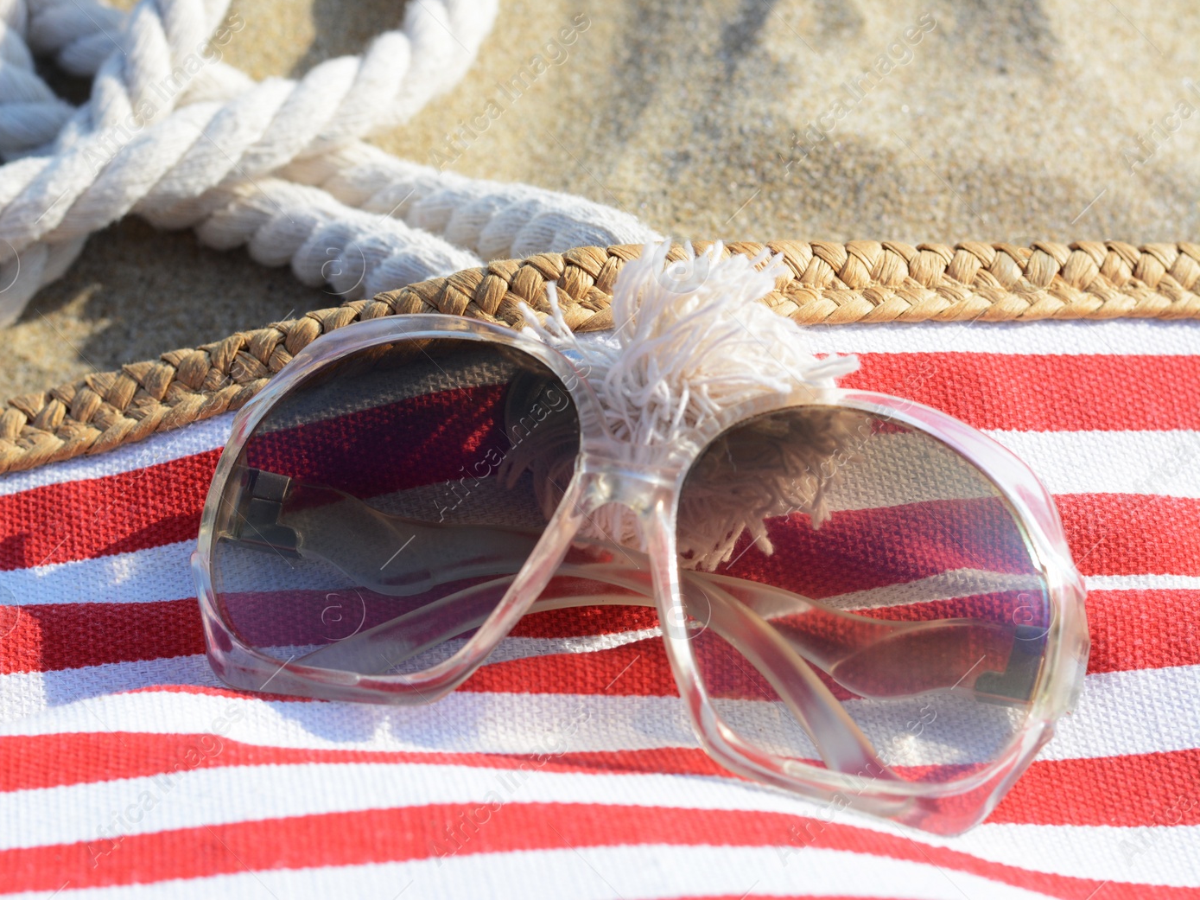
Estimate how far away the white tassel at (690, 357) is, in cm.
41.9
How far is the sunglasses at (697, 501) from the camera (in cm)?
42.2
